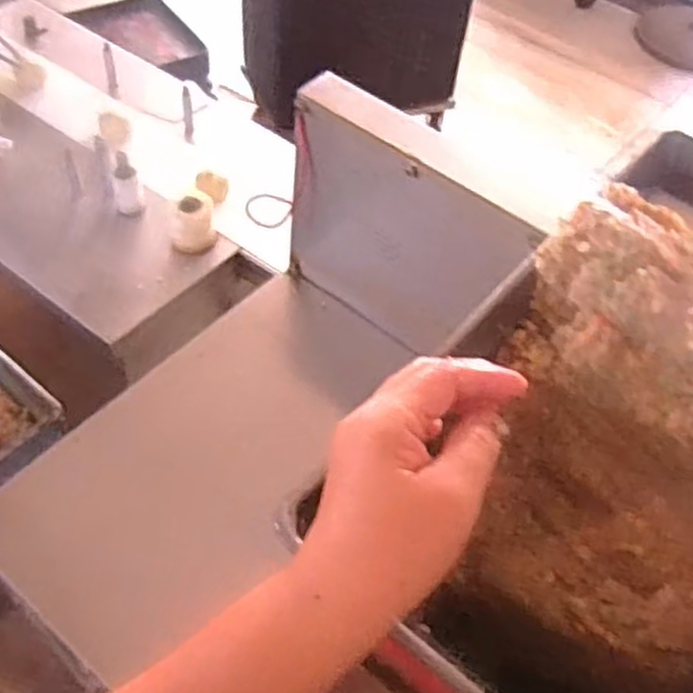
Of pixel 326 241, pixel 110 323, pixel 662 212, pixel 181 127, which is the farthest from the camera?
pixel 181 127

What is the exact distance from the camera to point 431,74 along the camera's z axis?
2464 millimetres

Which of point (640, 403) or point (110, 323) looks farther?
point (110, 323)

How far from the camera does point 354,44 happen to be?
230.9 cm

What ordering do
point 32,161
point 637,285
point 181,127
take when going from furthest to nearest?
point 181,127
point 32,161
point 637,285

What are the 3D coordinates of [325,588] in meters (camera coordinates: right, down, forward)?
(-0.008, 0.097, 0.304)

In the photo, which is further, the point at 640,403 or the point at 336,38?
the point at 336,38

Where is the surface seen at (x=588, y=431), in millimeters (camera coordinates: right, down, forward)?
(156, 55, 487)

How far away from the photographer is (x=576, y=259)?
0.475 metres

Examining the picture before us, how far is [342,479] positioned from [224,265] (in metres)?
1.000

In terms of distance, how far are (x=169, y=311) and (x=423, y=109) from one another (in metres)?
1.611

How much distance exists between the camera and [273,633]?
0.302m

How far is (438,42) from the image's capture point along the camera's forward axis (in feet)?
7.867

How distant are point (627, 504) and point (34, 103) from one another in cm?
144.5

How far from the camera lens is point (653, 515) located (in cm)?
46.3

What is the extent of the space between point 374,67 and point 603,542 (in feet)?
7.204

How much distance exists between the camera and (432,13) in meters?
2.322

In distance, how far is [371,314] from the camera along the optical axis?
83.8cm

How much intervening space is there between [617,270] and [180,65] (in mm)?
2478

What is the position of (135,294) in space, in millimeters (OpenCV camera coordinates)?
(-336, -82, 1209)

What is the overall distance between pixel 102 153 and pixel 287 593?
1.166 meters

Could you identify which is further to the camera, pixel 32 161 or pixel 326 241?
pixel 32 161

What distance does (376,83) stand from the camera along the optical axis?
2.422m
